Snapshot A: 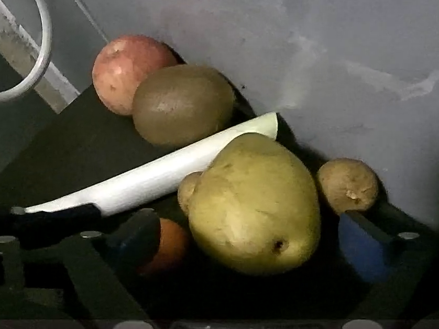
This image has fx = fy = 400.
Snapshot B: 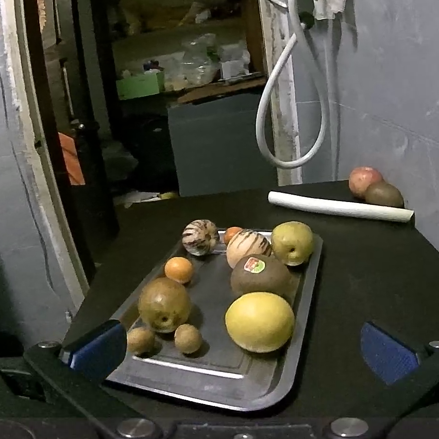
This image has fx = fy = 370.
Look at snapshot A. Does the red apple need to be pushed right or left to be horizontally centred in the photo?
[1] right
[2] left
[1]
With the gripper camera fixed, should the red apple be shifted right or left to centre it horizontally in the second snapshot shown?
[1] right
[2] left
[2]
